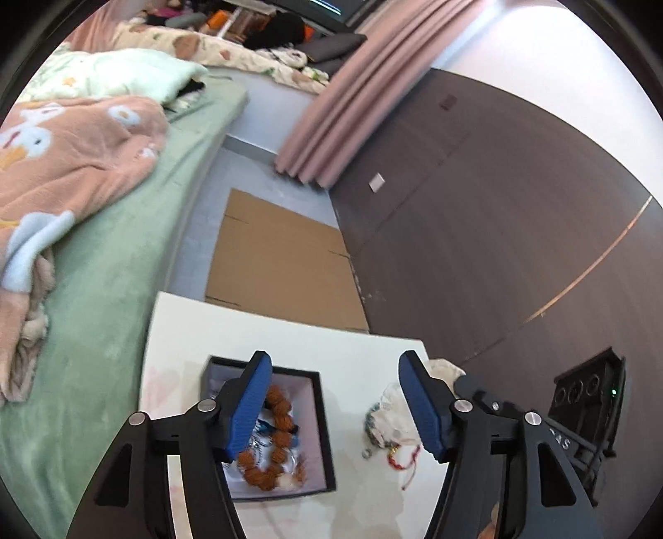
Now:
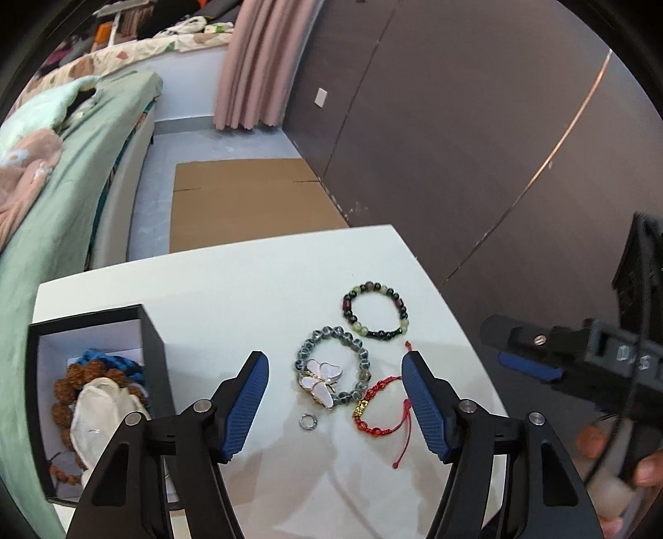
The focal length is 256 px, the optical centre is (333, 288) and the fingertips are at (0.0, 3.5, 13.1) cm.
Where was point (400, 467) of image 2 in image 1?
[406, 491]
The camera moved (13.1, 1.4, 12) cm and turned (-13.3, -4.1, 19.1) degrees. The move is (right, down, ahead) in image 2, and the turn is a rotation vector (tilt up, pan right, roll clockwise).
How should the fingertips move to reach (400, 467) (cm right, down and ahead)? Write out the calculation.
Same point in image 1: (406, 491)
Lens distortion: too large to triangulate
Depth ≈ 16.0 cm
Right of the camera ≈ 5.3 cm
Down from the camera ≈ 14.1 cm
Offset = (right, down, depth) − fingertips = (5.3, 14.1, 16.0) − (0.0, 3.5, 13.1) = (5.3, 10.6, 2.9) cm
Between the fingers? no
